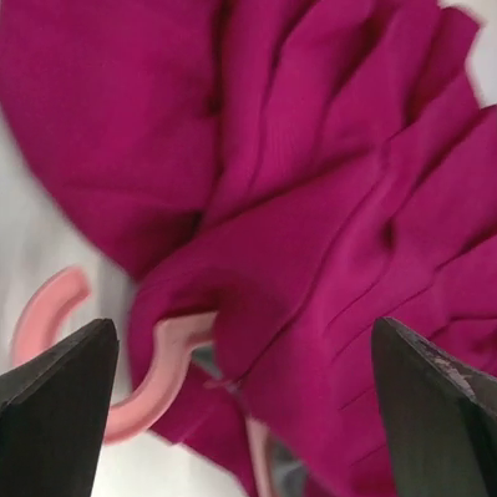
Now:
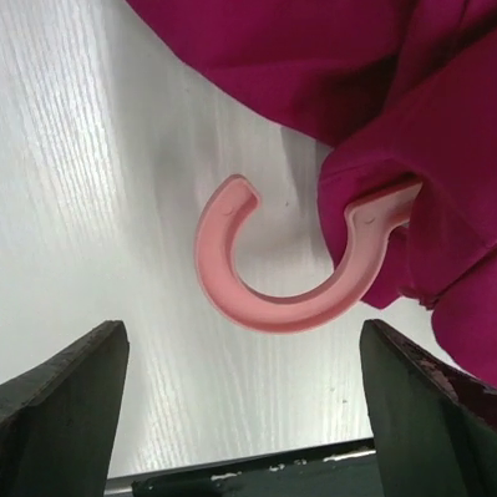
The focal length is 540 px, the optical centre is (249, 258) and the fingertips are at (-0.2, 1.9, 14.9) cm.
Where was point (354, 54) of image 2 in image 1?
[175, 200]
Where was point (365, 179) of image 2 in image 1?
[178, 295]
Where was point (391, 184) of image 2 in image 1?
[193, 311]
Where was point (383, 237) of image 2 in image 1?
[183, 357]
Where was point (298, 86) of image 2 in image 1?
[128, 219]
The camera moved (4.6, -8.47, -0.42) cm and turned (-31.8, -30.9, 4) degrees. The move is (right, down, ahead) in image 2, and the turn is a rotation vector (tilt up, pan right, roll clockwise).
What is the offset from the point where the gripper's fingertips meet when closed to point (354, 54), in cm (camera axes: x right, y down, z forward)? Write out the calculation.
In image 1: (175, 200)
Lens distortion: small
Without the rotation = (175, 200) rotated by (31.8, 30.9, -4) degrees = (491, -200)
Parallax in y = -200 − 54 = -254 px
Pixels from centre = -200 − 258 = -458 px
Depth = (focal length × move down − pixels from centre × move ahead) / parallax = (540 × (-8.47) − (-458) × (-0.42)) / (-254) = (-4573.8 − 192.36) / (-254) = -4766.16 / (-254) = 18.8 cm
Right of the camera = (x − centre x) × depth / focal length = (354 − 249) × 18.8 / 540 = 3.7 cm
Down from the camera = (y − centre y) × depth / focal length = (54 − 258) × 18.8 / 540 = -7.1 cm
From the fingertips = (right, down, depth) − fingertips = (3.7, -7.1, 18.8) − (-0.2, 1.9, 14.9) = (3.9, -9.0, 3.9) cm
Is that point where the fingertips would close? no
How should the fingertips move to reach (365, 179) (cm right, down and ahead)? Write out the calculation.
In image 1: (178, 295)
Lens distortion: small
Without the rotation = (178, 295) rotated by (31.8, 30.9, -4) degrees = (494, -54)
Parallax in y = -54 − 179 = -233 px
Pixels from centre = -54 − 258 = -312 px
Depth = (focal length × move down − pixels from centre × move ahead) / parallax = (540 × (-8.47) − (-312) × (-0.42)) / (-233) = (-4573.8 − 131.04) / (-233) = -4704.84 / (-233) = 20.2 cm
Right of the camera = (x − centre x) × depth / focal length = (365 − 249) × 20.2 / 540 = 4.3 cm
Down from the camera = (y − centre y) × depth / focal length = (179 − 258) × 20.2 / 540 = -3.0 cm
From the fingertips = (right, down, depth) − fingertips = (4.3, -3.0, 20.2) − (-0.2, 1.9, 14.9) = (4.5, -4.9, 5.3) cm
Is that point where the fingertips would close? no
